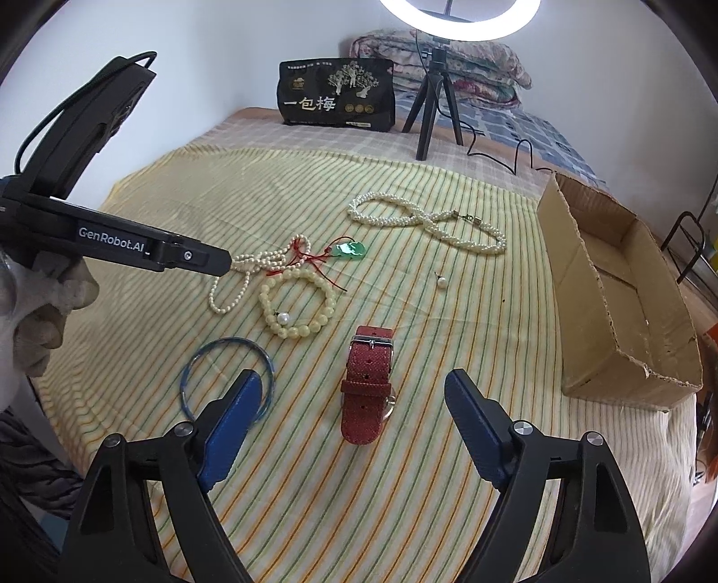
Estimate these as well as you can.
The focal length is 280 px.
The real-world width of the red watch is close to 0.021 m.
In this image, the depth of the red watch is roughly 0.111 m.
